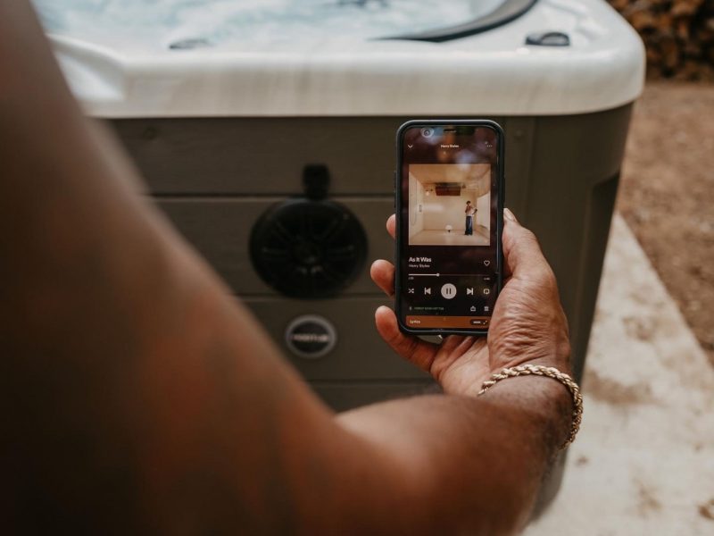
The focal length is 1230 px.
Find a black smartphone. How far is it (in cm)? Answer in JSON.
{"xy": [448, 226], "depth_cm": 94.3}
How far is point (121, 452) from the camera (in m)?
0.638
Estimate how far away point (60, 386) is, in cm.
62.4
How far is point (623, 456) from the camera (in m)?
2.046
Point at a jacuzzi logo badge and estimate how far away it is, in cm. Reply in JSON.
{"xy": [311, 336], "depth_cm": 166.9}
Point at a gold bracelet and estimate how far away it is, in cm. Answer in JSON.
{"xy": [550, 374], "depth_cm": 92.5}
